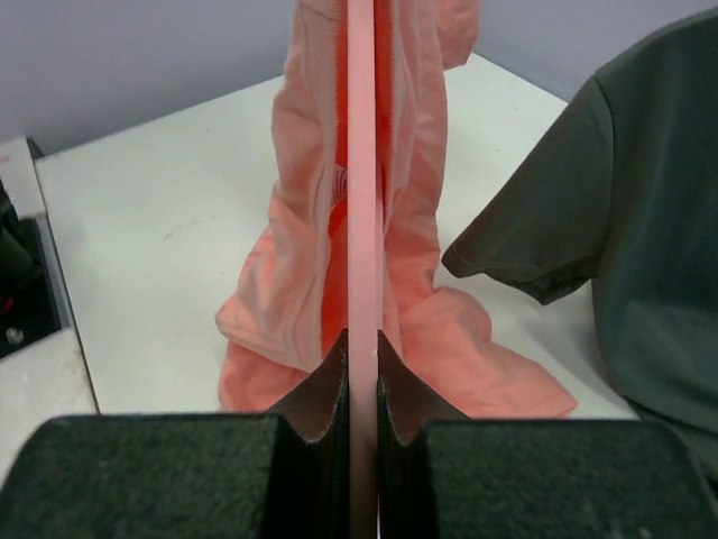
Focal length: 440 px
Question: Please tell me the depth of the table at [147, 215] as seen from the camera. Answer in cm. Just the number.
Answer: 53.6

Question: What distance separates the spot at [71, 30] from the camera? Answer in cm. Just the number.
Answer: 58.8

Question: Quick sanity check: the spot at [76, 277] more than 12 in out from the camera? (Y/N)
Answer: Y

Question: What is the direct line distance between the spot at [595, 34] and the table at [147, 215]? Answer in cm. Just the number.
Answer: 64.8

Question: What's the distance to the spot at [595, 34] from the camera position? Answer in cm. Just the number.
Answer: 61.0

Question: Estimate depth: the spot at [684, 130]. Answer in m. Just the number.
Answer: 0.251

